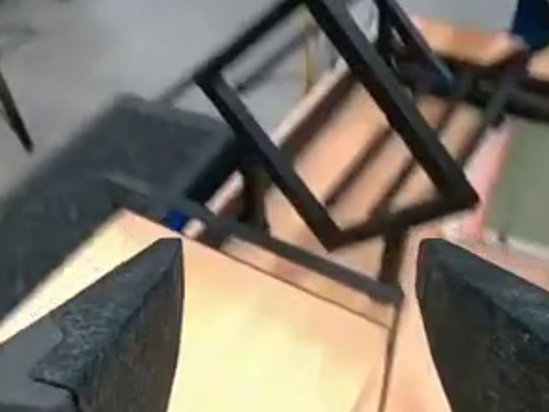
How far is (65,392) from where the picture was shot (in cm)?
5.8

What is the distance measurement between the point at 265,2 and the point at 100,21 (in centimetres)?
67.8

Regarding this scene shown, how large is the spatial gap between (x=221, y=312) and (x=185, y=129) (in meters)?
0.652

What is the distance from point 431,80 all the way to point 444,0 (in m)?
1.935

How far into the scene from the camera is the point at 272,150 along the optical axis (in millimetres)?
524

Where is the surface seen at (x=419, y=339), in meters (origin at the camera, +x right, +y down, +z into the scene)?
(0.118, 0.107, 0.511)

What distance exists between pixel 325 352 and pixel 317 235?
21.2cm

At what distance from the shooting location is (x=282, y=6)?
16.32 inches

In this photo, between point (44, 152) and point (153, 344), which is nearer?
point (153, 344)

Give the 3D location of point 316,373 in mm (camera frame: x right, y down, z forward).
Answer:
(21, 87, 330)

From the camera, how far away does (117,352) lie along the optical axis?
2.74 inches

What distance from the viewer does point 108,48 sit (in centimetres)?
226.8

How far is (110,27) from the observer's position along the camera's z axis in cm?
237.6

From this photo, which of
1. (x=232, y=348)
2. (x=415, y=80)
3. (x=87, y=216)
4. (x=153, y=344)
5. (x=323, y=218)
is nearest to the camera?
(x=153, y=344)

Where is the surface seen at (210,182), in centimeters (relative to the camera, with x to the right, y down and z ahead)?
(-9.7, -3.6, 91.4)

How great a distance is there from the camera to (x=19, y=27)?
2.397 metres

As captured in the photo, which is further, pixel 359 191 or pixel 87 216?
pixel 87 216

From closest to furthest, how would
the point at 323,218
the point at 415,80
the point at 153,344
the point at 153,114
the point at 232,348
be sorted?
1. the point at 153,344
2. the point at 232,348
3. the point at 323,218
4. the point at 415,80
5. the point at 153,114

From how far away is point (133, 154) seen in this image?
0.935 meters

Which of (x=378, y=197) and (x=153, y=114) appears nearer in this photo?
(x=378, y=197)

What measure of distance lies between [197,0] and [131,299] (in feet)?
8.551

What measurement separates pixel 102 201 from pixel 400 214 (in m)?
0.516

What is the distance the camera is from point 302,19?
434 millimetres
